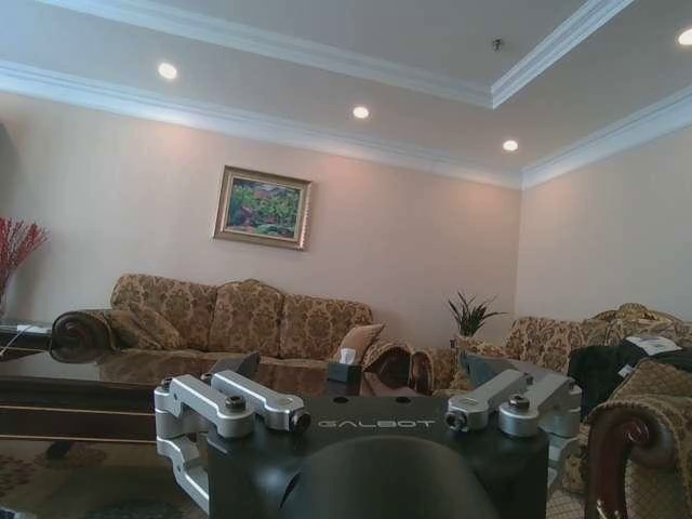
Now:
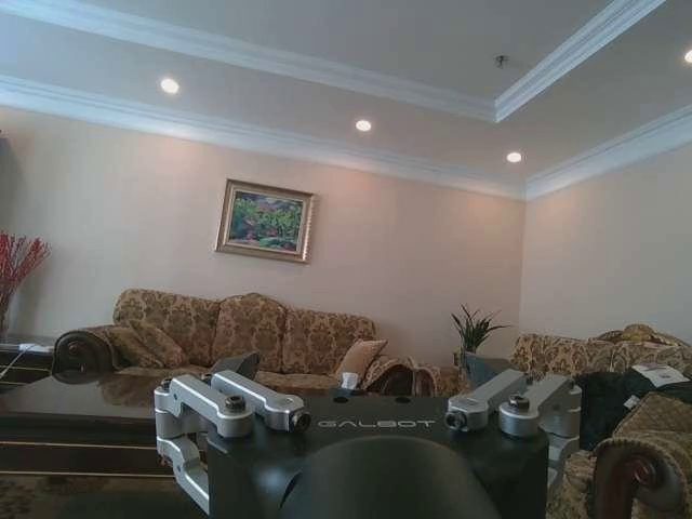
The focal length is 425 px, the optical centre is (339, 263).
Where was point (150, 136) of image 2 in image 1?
[148, 122]
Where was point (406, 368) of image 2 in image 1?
[403, 350]
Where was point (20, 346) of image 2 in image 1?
[17, 327]
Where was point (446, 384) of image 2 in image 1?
[442, 365]
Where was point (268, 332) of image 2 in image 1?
[266, 317]
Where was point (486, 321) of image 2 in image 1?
[482, 308]
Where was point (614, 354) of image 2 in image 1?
[609, 331]
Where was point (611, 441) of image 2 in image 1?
[605, 405]
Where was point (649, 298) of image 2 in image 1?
[643, 282]
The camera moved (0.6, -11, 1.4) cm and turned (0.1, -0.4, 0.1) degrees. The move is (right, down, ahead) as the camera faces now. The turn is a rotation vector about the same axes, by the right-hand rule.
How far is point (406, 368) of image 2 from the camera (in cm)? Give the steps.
In image 1: (403, 350)
Lens distortion: small
Corrected for the turn = (403, 350) rotated by (-0.1, 0.4, -0.1) degrees = (406, 351)
Shift in y = 351 − 368 = -17 px
Pixels from centre = 351 − 263 = 88 px
Depth = (focal length × move down − pixels from centre × move ahead) ÷ shift = (425 × (-11) − 88 × 1.4) ÷ (-17) = (-4675 − 123.2) ÷ (-17) = -4798.2 ÷ (-17) = 282.2 cm
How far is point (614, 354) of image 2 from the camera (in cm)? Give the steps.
In image 1: (609, 331)
Lens distortion: small
Corrected for the turn = (609, 331) rotated by (-0.1, 0.4, -0.1) degrees = (613, 332)
Shift in y = 332 − 354 = -22 px
Pixels from centre = 332 − 263 = 69 px
Depth = (focal length × move down − pixels from centre × move ahead) ÷ shift = (425 × (-11) − 69 × 1.4) ÷ (-22) = (-4675 − 96.6) ÷ (-22) = -4771.6 ÷ (-22) = 216.9 cm
